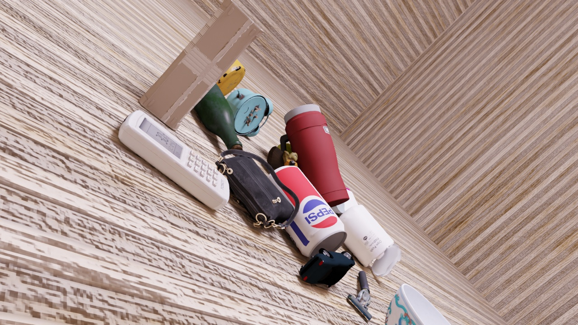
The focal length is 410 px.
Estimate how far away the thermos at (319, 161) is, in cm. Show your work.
Opposite edges: (299, 106), (332, 206)
True size across the view ≈ 21.0 cm
Size in pixels = √((332 − 299)² + (206 − 106)²) = 105 px
Depth = focal length × true size ÷ size in pixels = 410 × 21.0 ÷ 105 = 82.0 cm
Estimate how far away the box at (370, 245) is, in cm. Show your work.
Opposite edges: (342, 213), (391, 269)
True size across the view ≈ 14.2 cm
Size in pixels = √((391 − 342)² + (269 − 213)²) = 74 px
Depth = focal length × true size ÷ size in pixels = 410 × 14.2 ÷ 74 = 78.7 cm
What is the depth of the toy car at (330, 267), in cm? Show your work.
Opposite edges: (310, 283), (344, 251)
True size across the view ≈ 6.1 cm
Size in pixels = √((344 − 310)² + (283 − 251)²) = 47 px
Depth = focal length × true size ÷ size in pixels = 410 × 6.1 ÷ 47 = 53.2 cm
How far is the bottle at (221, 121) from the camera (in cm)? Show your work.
Opposite edges: (207, 92), (242, 149)
True size across the view ≈ 10.9 cm
Size in pixels = √((242 − 207)² + (149 − 92)²) = 67 px
Depth = focal length × true size ÷ size in pixels = 410 × 10.9 ÷ 67 = 66.7 cm
